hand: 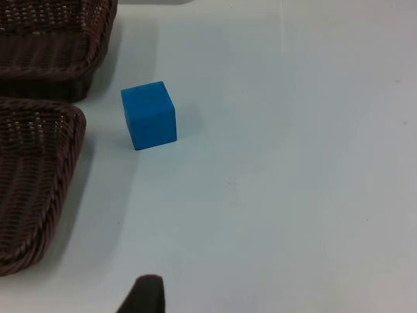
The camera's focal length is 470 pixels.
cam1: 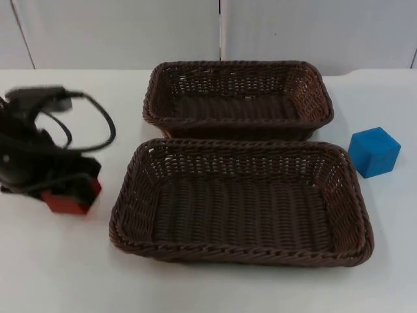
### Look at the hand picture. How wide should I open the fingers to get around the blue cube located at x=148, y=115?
It's about 5.1 cm across.

